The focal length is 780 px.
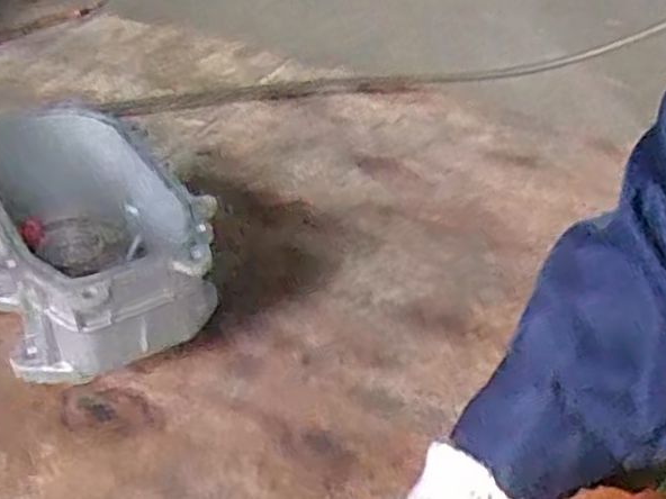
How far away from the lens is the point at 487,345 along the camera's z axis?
2.294ft

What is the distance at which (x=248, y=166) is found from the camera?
0.903 metres

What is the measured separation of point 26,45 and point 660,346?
1.035 metres

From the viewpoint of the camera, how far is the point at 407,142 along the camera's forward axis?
958 mm

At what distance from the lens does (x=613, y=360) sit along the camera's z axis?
14.02 inches

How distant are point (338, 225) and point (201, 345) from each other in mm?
221

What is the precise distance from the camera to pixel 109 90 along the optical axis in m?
1.051

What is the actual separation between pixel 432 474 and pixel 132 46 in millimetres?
933

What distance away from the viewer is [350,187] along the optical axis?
2.888 feet

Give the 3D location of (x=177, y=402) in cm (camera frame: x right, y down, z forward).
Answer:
(-12.5, 12.3, 62.7)

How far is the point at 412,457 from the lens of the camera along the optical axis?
0.605 metres

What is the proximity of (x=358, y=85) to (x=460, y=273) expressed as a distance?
37.9 cm

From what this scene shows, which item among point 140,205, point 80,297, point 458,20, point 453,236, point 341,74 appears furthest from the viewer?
point 458,20

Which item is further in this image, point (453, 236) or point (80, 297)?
point (453, 236)

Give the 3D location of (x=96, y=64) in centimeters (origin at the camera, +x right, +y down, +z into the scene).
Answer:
(-33.6, -26.3, 110.9)

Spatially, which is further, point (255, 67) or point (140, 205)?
point (255, 67)

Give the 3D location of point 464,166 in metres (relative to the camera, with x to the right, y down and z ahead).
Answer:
(0.156, -0.098, 0.919)

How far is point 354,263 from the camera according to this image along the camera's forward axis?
30.49 inches

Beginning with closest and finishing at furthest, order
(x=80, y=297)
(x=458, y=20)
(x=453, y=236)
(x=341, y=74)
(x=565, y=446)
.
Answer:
(x=565, y=446) → (x=80, y=297) → (x=453, y=236) → (x=341, y=74) → (x=458, y=20)

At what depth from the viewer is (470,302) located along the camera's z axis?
2.407ft

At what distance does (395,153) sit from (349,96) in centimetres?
13.8

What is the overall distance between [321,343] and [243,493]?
0.530 ft

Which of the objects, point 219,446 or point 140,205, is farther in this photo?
point 140,205
